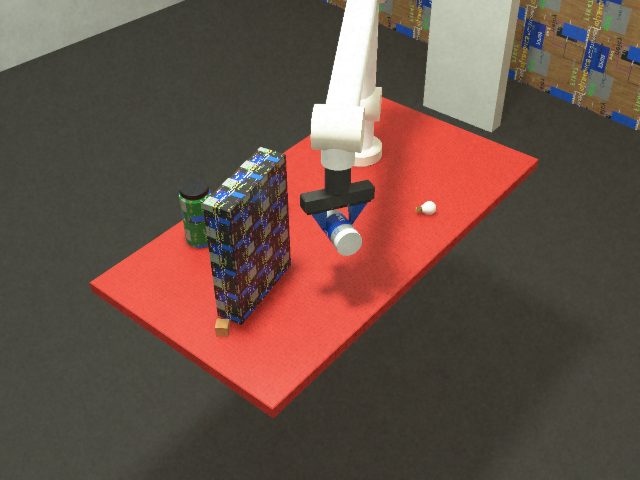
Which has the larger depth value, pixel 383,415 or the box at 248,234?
pixel 383,415
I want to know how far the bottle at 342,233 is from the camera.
5.0 ft
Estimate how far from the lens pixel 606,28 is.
11.6 ft
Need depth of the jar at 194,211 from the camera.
5.5 ft
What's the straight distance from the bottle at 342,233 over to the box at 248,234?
0.6 ft
